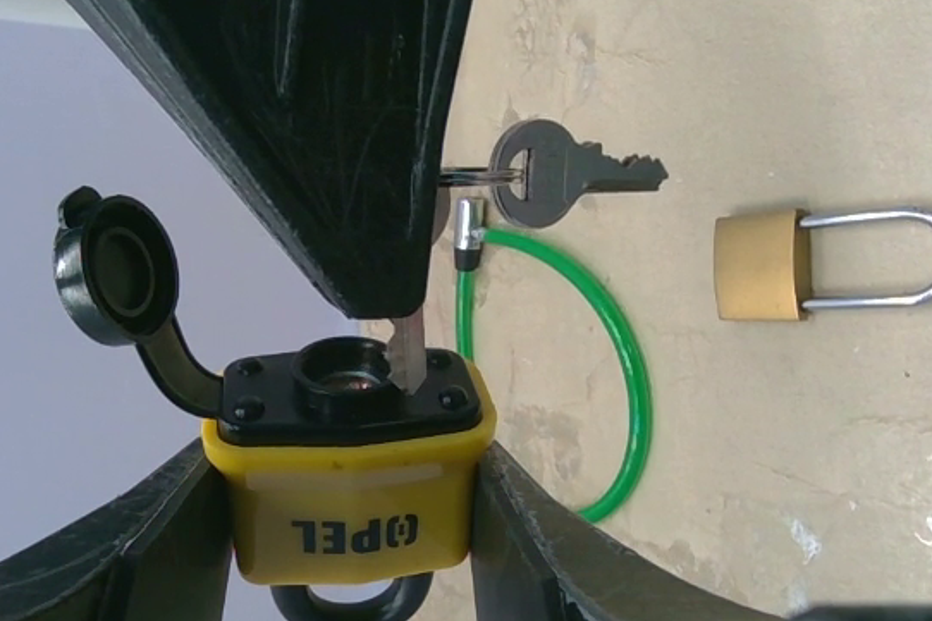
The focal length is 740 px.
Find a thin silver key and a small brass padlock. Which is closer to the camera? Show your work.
Thin silver key: pixel (571, 171), depth ≈ 11.9 cm
Small brass padlock: pixel (764, 239), depth ≈ 37.8 cm
Comparison: 11.9 < 37.8
Closer to the camera: thin silver key
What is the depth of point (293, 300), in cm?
78.3
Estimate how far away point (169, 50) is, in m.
0.090
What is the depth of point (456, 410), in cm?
12.1
